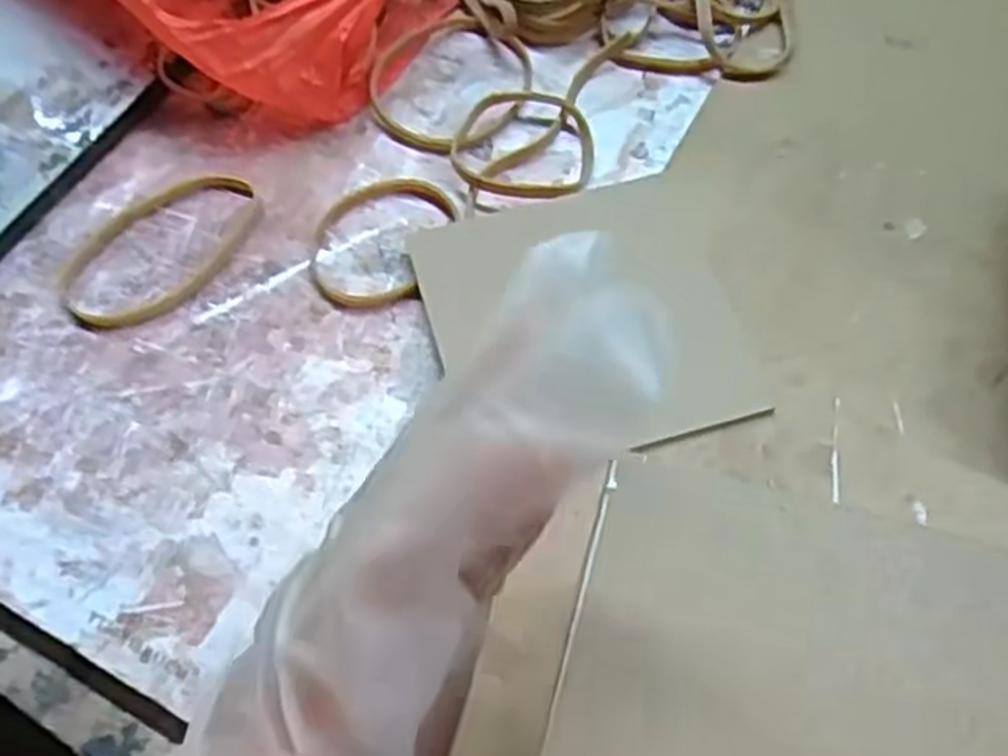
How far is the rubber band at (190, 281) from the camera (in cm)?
36.1
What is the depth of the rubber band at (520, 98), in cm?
38.0
